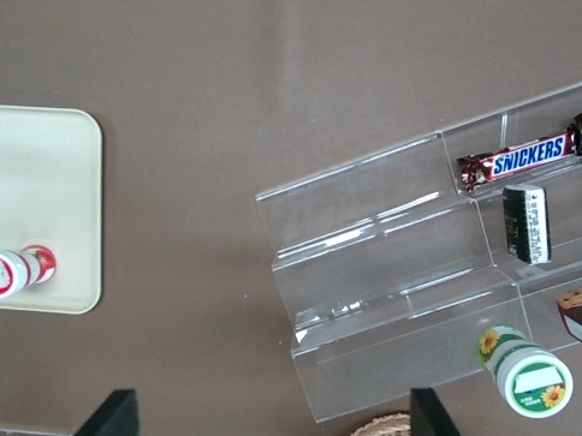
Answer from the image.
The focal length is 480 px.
For my depth test, please say which of the spot at pixel (575, 119) and the spot at pixel (247, 364) is the farther object.
Answer: spot at pixel (247, 364)
The spot at pixel (575, 119) is how far from the spot at pixel (326, 357)? Give it in centimeters. Just the number.
Answer: 38.2
how far the spot at pixel (159, 18) from the small red-and-white cup at (11, 272)
Give it in centimeters. Just the number.
Answer: 33.0
At what distance from the camera does the small red-and-white cup at (11, 272) appear? Give it in centimeters. Just the number.
Answer: 53.4
How far is the spot at pixel (450, 281) from the spot at pixel (306, 40)? Give it in centimeters. Just the number.
Answer: 33.2
